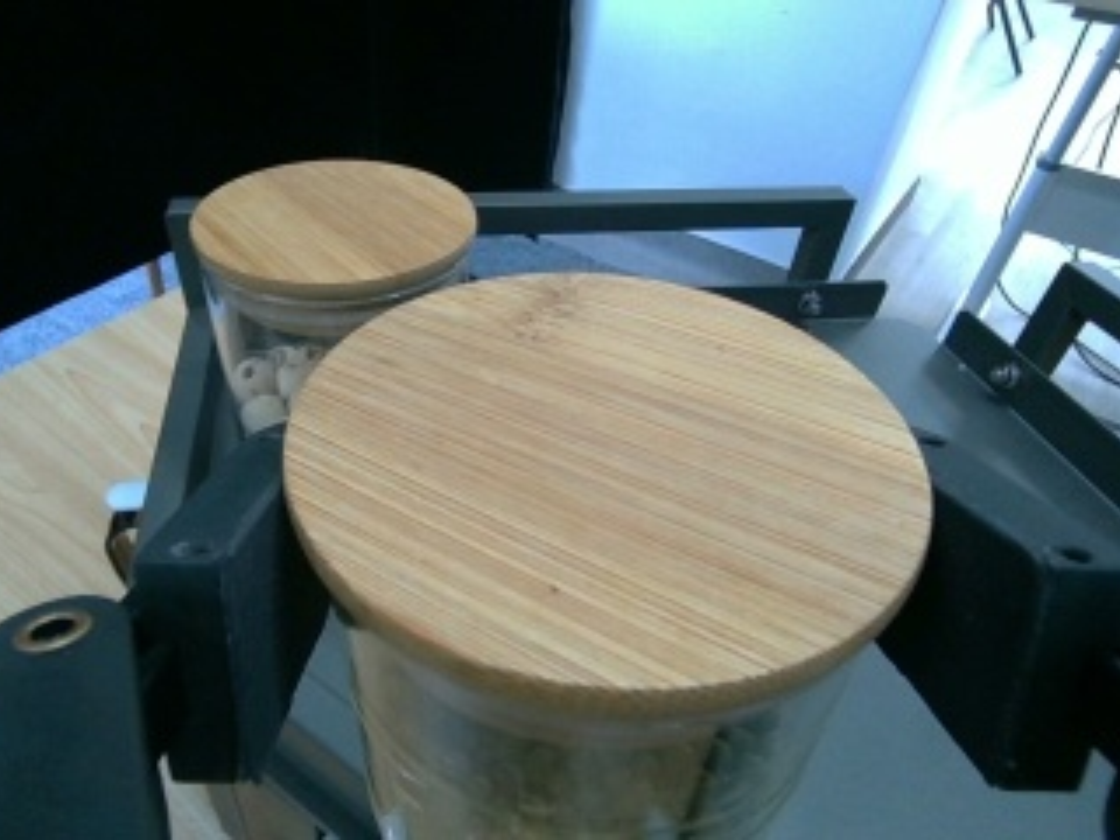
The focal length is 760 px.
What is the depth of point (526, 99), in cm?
129.1
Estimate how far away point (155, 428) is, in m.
0.42
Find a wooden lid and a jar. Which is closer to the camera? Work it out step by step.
Wooden lid: pixel (607, 481), depth ≈ 6.4 cm
Jar: pixel (327, 236), depth ≈ 17.3 cm
Compare the depths: 6.4 < 17.3
Closer: wooden lid
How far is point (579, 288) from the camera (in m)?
0.09
